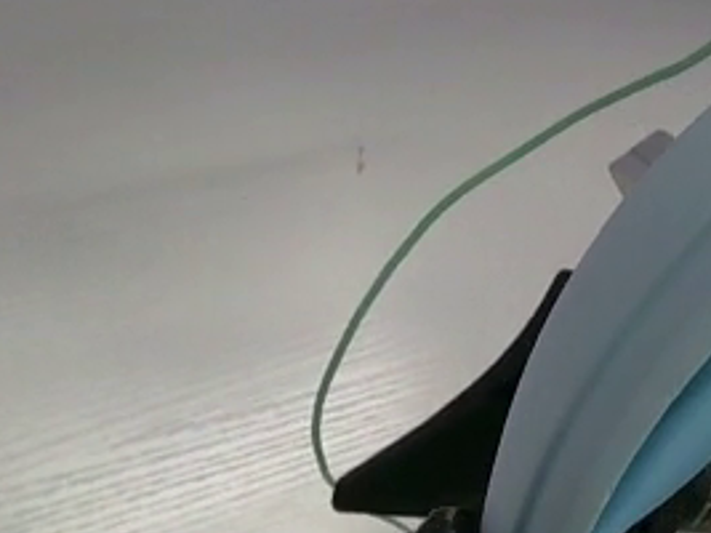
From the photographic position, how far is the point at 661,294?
0.10 meters

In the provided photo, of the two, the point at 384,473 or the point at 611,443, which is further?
the point at 384,473

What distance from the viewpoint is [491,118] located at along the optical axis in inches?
27.23

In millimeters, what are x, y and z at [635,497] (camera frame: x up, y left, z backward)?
(-25, -31, -111)

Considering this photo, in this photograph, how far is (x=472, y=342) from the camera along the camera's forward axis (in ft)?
1.99

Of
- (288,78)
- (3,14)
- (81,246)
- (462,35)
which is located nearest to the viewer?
(81,246)

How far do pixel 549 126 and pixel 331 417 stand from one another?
0.27 metres

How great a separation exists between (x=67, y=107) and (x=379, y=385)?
0.21m

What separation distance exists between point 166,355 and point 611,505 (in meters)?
0.45

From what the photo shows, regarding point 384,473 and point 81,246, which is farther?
point 81,246

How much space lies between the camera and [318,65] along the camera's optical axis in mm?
662

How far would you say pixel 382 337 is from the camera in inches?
23.21

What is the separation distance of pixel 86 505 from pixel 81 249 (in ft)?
0.43

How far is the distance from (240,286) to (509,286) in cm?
16.4

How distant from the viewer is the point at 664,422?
0.359ft

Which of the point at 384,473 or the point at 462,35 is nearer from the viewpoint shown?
the point at 384,473

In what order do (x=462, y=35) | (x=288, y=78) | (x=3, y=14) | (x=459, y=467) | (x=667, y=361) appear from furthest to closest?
(x=462, y=35) > (x=288, y=78) > (x=3, y=14) > (x=459, y=467) > (x=667, y=361)

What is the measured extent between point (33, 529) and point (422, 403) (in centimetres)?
20.6

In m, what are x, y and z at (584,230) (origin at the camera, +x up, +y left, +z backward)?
(0.024, -0.149, -0.676)

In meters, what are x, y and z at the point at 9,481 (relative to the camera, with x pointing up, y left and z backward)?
(-0.097, 0.153, -0.492)

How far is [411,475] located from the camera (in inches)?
15.00

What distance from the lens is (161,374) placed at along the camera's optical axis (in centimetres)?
53.9

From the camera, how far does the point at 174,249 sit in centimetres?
57.4
